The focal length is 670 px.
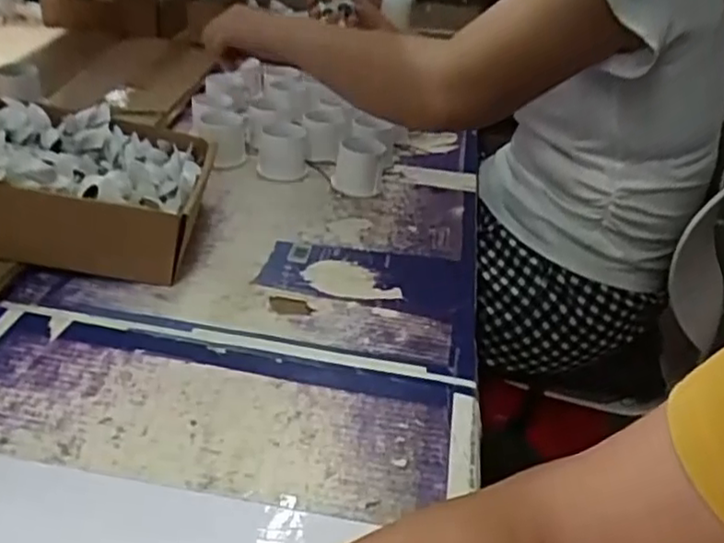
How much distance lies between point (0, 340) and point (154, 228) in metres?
0.134

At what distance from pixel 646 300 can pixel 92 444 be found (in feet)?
2.159

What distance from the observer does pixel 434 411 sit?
46.5cm

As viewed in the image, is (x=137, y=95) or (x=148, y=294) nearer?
(x=148, y=294)

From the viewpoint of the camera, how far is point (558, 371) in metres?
0.874

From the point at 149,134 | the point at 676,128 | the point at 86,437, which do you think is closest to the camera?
the point at 86,437

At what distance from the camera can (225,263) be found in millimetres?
606

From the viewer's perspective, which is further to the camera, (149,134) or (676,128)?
(676,128)

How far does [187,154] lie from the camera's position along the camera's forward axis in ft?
2.185

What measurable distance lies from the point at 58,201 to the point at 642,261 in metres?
0.639

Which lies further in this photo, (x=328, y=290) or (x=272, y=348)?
(x=328, y=290)

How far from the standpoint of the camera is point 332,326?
1.753ft

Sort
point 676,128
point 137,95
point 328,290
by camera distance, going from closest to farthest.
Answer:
1. point 328,290
2. point 676,128
3. point 137,95

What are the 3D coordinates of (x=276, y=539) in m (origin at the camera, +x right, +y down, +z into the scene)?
(-0.047, 0.148, 0.371)

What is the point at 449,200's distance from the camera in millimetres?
771

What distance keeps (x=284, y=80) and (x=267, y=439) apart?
590 mm

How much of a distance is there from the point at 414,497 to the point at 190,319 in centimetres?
22.5

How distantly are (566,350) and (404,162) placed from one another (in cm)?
31.1

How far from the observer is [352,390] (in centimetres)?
47.6

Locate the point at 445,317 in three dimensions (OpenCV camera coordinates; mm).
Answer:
(70, 38, 563)

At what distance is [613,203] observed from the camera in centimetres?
77.6

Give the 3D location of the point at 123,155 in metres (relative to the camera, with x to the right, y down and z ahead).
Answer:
(-0.234, -0.115, 0.663)

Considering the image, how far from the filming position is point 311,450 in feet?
1.404
